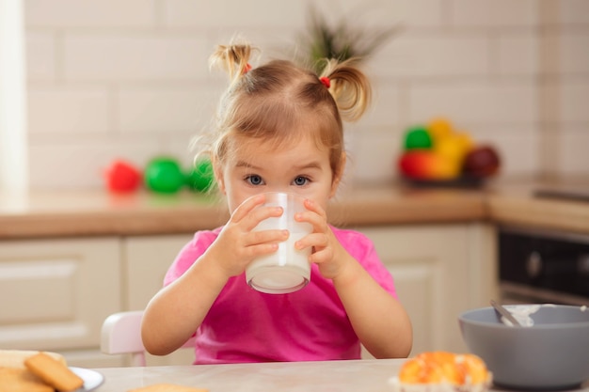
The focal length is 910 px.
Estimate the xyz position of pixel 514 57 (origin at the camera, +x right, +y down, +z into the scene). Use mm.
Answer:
(674, -424, 2779)

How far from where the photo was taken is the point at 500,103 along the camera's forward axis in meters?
2.77

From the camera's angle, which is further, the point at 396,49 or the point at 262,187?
the point at 396,49

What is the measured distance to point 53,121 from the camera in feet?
8.13

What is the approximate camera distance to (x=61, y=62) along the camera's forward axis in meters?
2.48

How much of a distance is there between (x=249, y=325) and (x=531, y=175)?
1705mm

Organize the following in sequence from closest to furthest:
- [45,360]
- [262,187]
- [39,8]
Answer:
[45,360] < [262,187] < [39,8]

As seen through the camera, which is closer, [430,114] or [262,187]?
[262,187]

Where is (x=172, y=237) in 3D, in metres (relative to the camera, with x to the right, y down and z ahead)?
(-0.27, 0.09, 1.98)

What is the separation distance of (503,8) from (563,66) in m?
0.25

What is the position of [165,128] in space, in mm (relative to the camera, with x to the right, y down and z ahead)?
(-363, -190, 2541)

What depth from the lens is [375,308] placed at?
1174 mm

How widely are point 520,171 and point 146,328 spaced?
6.16 ft

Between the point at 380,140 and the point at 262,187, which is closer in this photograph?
the point at 262,187

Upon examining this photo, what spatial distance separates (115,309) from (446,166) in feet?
3.48

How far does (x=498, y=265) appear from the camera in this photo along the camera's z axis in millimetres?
2104

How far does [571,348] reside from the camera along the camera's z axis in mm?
793

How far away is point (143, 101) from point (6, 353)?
1711mm

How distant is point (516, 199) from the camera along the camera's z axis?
1997 millimetres

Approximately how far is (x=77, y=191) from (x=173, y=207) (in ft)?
1.91

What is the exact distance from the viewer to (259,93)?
50.7 inches

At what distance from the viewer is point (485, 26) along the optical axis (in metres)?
2.75

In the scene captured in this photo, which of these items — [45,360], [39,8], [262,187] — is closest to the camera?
[45,360]
